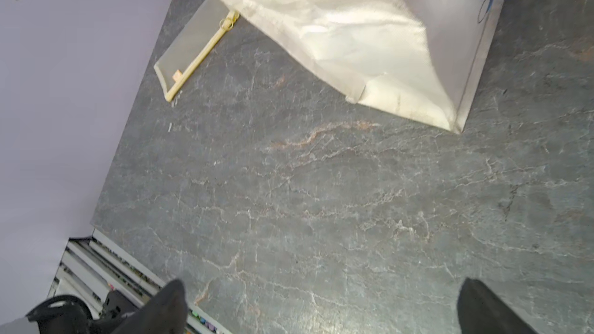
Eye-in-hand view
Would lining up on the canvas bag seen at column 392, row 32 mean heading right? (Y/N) Y
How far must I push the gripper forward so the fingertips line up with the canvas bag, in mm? The fingertips would draw level with the canvas bag after a forward move of 174 mm.
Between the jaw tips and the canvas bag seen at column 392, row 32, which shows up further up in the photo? The canvas bag seen at column 392, row 32 is further up in the photo.
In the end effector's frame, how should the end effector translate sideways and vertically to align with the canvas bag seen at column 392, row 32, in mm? The in-plane displacement from the gripper axis to the canvas bag seen at column 392, row 32 amounts to 51 mm to the right and 39 mm up.
